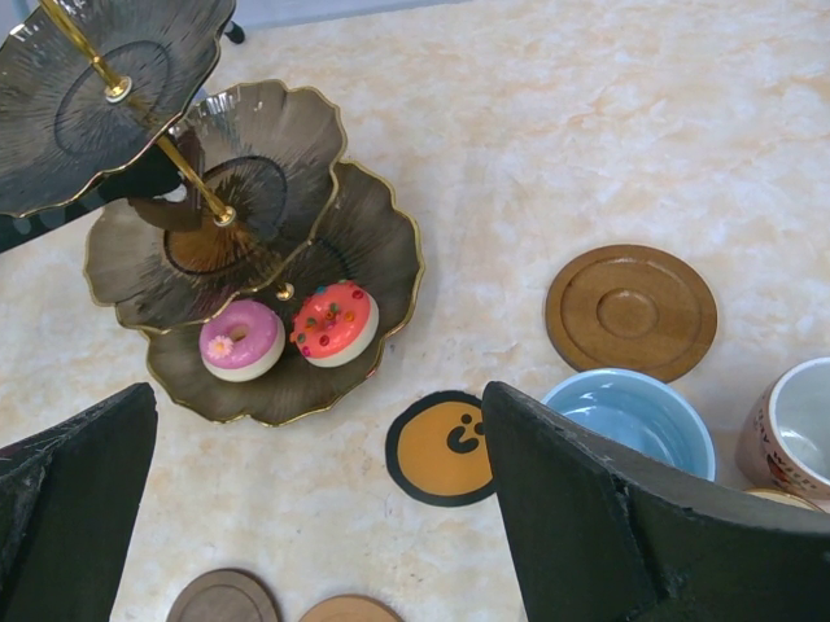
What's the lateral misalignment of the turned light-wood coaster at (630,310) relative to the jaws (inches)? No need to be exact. Right: 9 inches.
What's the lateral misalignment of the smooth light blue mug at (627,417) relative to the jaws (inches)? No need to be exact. Right: 7 inches.
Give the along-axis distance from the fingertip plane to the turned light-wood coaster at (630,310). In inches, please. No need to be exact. 7 inches.
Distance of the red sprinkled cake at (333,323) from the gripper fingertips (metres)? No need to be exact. 0.27 metres.
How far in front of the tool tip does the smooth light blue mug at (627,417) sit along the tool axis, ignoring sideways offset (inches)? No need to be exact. 4 inches.
